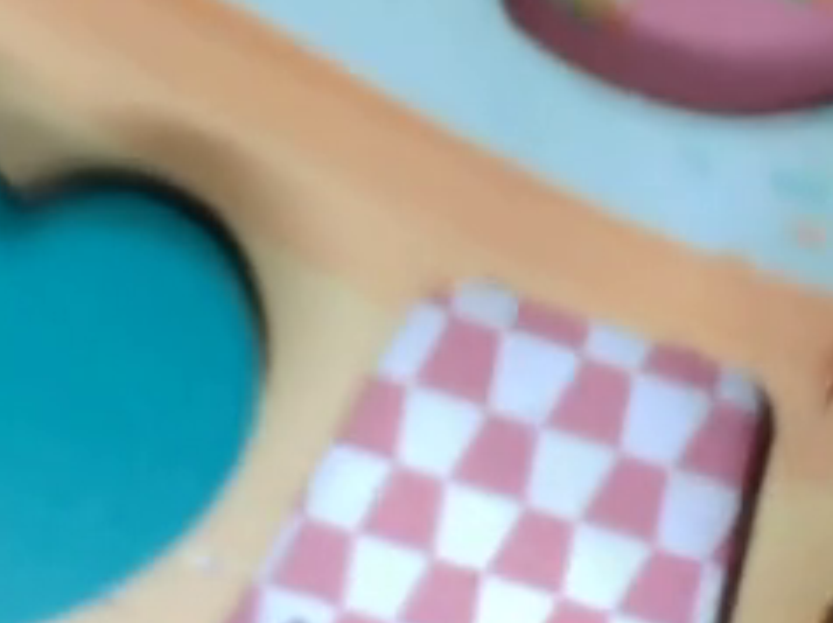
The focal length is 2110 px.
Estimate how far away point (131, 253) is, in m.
0.125
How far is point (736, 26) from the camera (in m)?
0.131
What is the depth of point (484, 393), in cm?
13.9
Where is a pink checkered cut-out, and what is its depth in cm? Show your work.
Pixel: (498, 575)
Edge pixels: (309, 485), (721, 621)
Size in the image = √((721 − 309)² + (621 − 485)²) = 434 px
Real size ≈ 2.9 cm
Distance from the camera = focal length × real size / size in the image = 2110 × 2.9 / 434 = 14.1 cm
